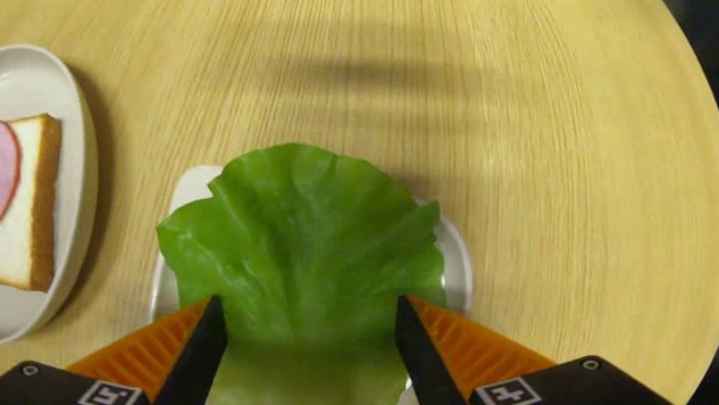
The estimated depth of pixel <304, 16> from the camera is 20.2 centimeters.
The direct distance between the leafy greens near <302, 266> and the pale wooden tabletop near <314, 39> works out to 15.0 centimeters.
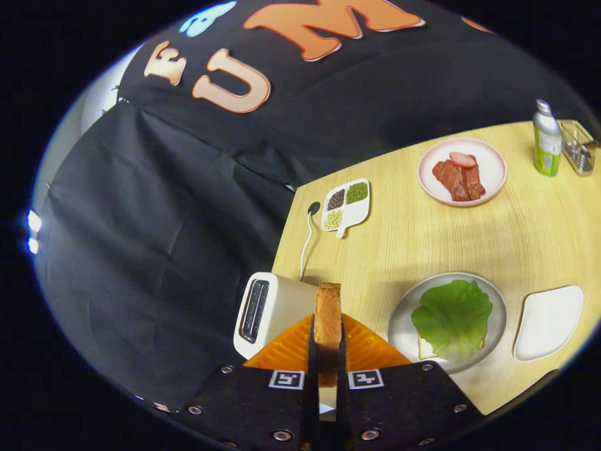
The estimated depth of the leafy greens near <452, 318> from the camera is 21.7 centimeters.
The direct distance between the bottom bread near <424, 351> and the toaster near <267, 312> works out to 27.8 centimeters.
